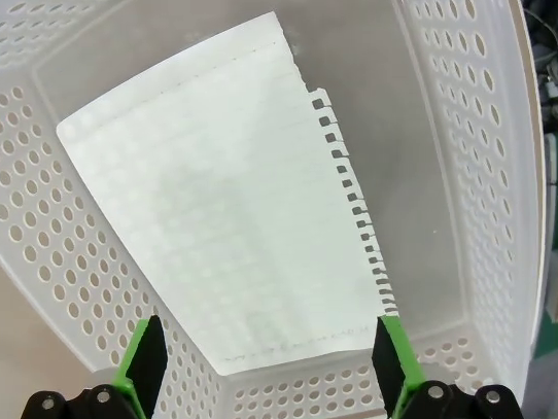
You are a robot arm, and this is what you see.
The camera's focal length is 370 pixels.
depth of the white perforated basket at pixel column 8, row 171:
144 mm
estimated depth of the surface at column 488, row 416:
73 mm
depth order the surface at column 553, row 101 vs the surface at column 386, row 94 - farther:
the surface at column 553, row 101
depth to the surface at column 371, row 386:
227 mm
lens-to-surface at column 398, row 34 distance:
151 mm
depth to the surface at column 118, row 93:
169 mm
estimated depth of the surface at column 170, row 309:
235 mm
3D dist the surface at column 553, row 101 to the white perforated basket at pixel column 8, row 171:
1226 mm
